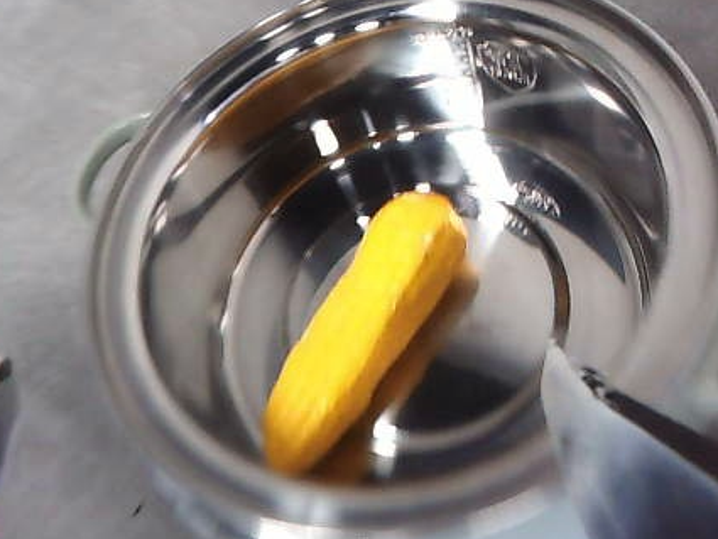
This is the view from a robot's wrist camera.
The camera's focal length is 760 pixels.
Question: Report fingertip-to-open steamer seen at (679, 166) range. (in m) Digits only.
Answer: 0.181

